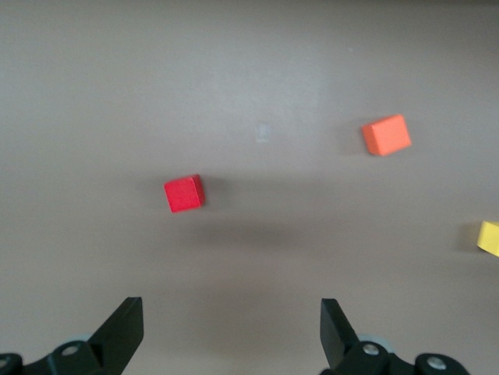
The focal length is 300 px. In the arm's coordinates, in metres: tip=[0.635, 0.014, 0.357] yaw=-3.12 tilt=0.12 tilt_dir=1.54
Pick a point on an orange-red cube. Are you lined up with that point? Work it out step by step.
Orange-red cube: at (387, 134)
Spot straight below the gripper: (247, 182)
Gap right in the picture ≈ 0.220 m
Gap up in the picture ≈ 0.080 m
Picture right, in the arm's axes = (cos(yaw), sin(yaw)) = (cos(-3.12), sin(-3.12)) = (-1.000, -0.022)
Picture up, in the arm's axes = (-sin(yaw), cos(yaw)) = (0.022, -1.000)
Move = gap right × picture right + gap up × picture up = 0.220 × (-1.000, -0.022) + 0.080 × (0.022, -1.000) = (-0.218, -0.085) m
Goal = tip + move = (0.635, 0.014) + (-0.218, -0.085) = (0.417, -0.071) m
Length of the move = √((-0.218)² + (-0.085)²) = 0.234 m
Lined up (within 0.02 m)? 0.234 ≥ 0.02, so no
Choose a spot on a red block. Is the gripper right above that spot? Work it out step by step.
Red block: at (184, 191)
Spot straight below the gripper: (247, 182)
Gap right in the picture ≈ -0.099 m
Gap up in the picture ≈ -0.005 m
Picture right, in the arm's axes = (cos(yaw), sin(yaw)) = (cos(-3.12), sin(-3.12)) = (-1.000, -0.022)
Picture up, in the arm's axes = (-sin(yaw), cos(yaw)) = (0.022, -1.000)
Move = gap right × picture right + gap up × picture up = -0.099 × (-1.000, -0.022) + (-0.005) × (0.022, -1.000) = (0.099, 0.007) m
Goal = tip + move = (0.635, 0.014) + (0.099, 0.007) = (0.734, 0.021) m
Length of the move = √(0.099² + 0.007²) = 0.099 m
Lined up (within 0.02 m)? 0.099 ≥ 0.02, so no
